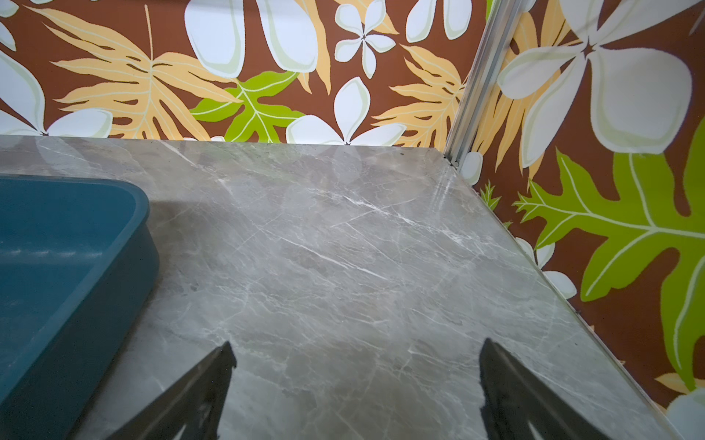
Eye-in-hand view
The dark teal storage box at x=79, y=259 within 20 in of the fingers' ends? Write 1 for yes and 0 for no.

1

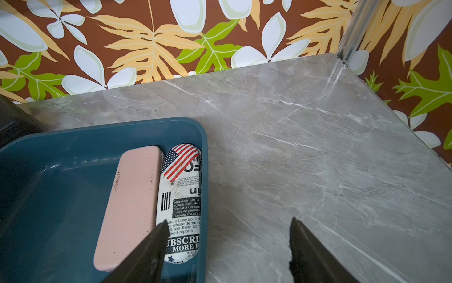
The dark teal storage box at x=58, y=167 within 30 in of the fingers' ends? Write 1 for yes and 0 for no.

1

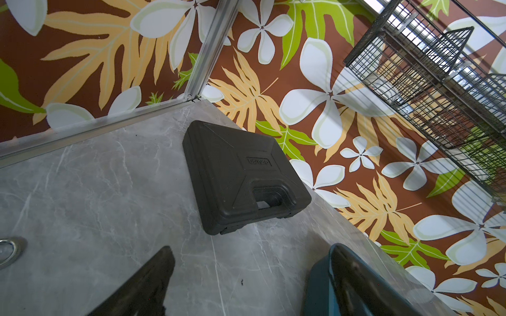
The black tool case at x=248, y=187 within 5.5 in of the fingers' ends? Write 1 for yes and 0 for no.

0

